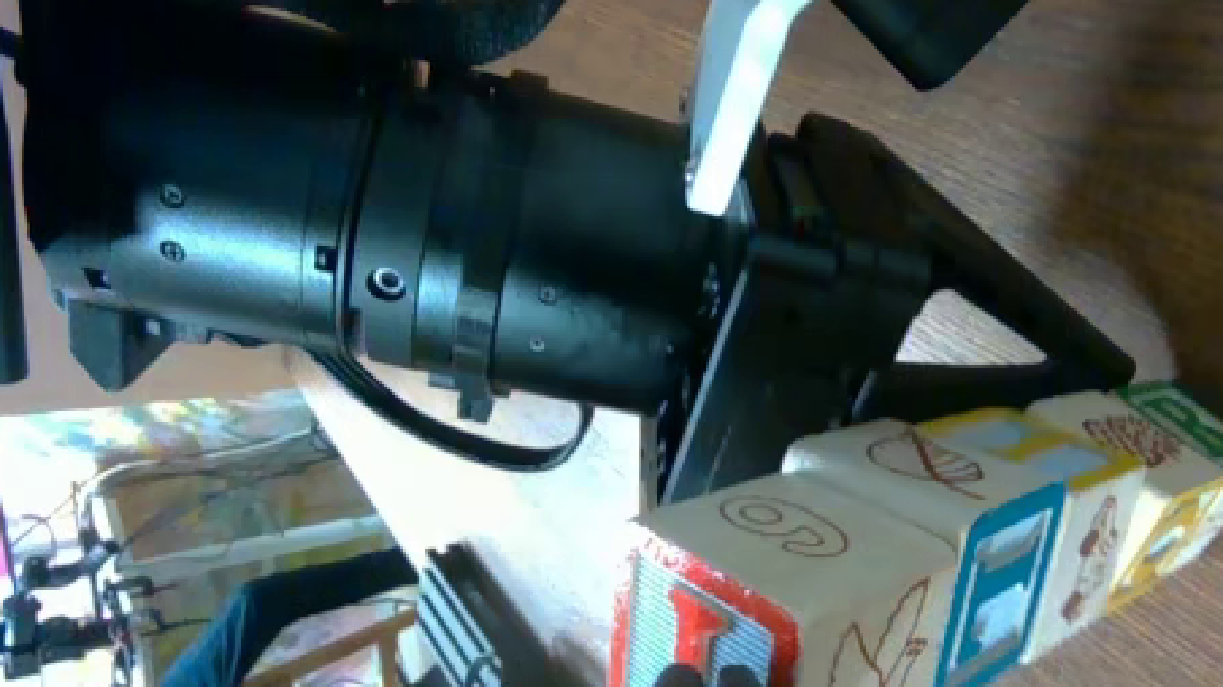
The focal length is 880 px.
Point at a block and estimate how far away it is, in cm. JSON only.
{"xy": [983, 501], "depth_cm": 12.0}
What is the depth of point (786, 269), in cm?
12.6
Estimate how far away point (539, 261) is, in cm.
14.5
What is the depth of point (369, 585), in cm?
171.5
